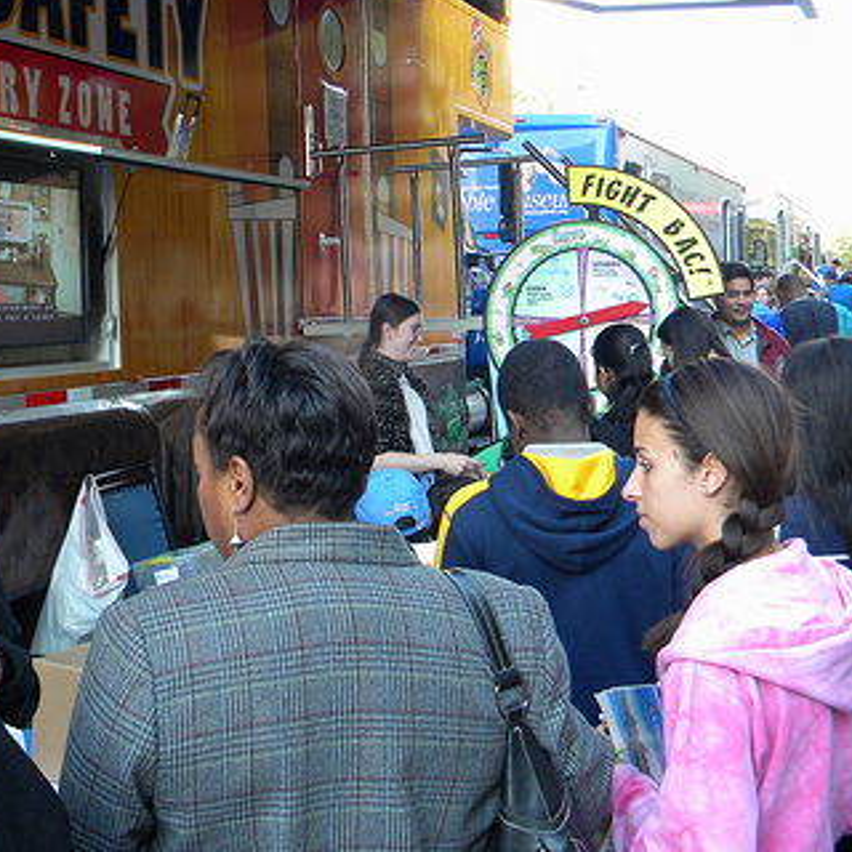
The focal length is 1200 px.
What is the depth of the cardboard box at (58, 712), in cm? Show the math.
Opposite edges: (83, 643), (52, 782)
Actual size ≈ 35.1 cm
Size in pixels = √((83 - 52)² + (782 - 643)²) = 142 px
Depth = focal length × actual size / size in pixels = 1200 × 35.1 / 142 = 296.6 cm
